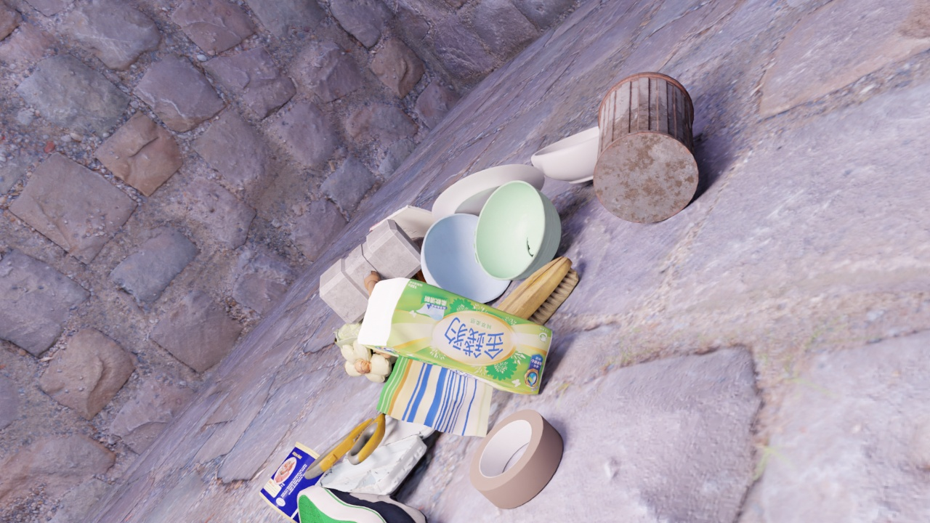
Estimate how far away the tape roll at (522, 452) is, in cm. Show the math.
Edge pixels: (549, 422), (484, 497)
Physical size ≈ 9.5 cm
Size in pixels = √((549 - 484)² + (497 - 422)²) = 99 px
Focal length ≈ 670 px
Depth = focal length · physical size / size in pixels = 670 · 9.5 / 99 = 64.3 cm
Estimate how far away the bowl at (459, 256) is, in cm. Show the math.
Edge pixels: (425, 281), (510, 281)
Physical size ≈ 13.5 cm
Size in pixels = 510 - 425 = 85 px
Depth = focal length · physical size / size in pixels = 670 · 13.5 / 85 = 106.4 cm
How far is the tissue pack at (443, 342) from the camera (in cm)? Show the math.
Edge pixels: (359, 327), (538, 391)
Physical size ≈ 20.9 cm
Size in pixels = √((538 - 359)² + (391 - 327)²) = 190 px
Depth = focal length · physical size / size in pixels = 670 · 20.9 / 190 = 73.7 cm
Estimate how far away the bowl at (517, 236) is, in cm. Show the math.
Edge pixels: (517, 180), (517, 280)
Physical size ≈ 14.9 cm
Size in pixels = 280 - 180 = 100 px
Depth = focal length · physical size / size in pixels = 670 · 14.9 / 100 = 99.8 cm
